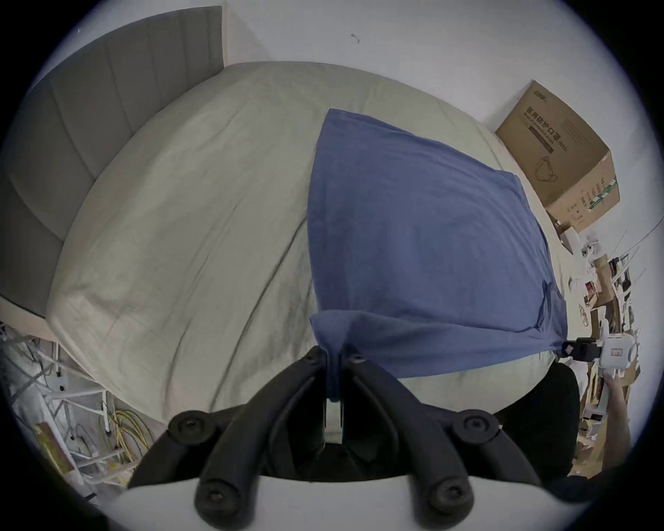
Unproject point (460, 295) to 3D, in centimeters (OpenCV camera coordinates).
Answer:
(17.1, 3.8, 22.6)

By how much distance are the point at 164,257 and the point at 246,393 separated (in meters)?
0.17

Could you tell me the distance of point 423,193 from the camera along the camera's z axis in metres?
0.28

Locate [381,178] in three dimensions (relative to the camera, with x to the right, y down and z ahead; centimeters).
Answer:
(7.3, -13.2, 27.1)

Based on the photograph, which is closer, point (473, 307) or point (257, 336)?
point (257, 336)

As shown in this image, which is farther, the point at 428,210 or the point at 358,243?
the point at 428,210

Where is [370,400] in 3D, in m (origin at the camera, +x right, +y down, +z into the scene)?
(0.014, 0.051, 0.062)

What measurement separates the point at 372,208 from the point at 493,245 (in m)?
0.24

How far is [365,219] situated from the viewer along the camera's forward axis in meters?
0.23

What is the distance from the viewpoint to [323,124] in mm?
306

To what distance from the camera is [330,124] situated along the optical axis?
0.31 metres

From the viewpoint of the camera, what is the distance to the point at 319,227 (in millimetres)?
218

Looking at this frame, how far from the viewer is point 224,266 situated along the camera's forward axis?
18.3cm

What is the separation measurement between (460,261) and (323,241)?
0.20 meters

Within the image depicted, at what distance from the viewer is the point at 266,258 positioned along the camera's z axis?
19.4 centimetres

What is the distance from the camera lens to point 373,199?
0.818ft

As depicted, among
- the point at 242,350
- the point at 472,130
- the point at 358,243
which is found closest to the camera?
the point at 242,350

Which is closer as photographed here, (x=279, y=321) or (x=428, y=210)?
(x=279, y=321)

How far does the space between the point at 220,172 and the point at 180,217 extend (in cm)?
8.4

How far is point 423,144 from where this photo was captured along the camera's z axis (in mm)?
350

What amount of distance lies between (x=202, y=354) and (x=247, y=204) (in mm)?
172

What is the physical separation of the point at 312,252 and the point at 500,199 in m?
0.48

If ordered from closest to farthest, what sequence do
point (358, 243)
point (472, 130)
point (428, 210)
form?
point (358, 243) → point (428, 210) → point (472, 130)
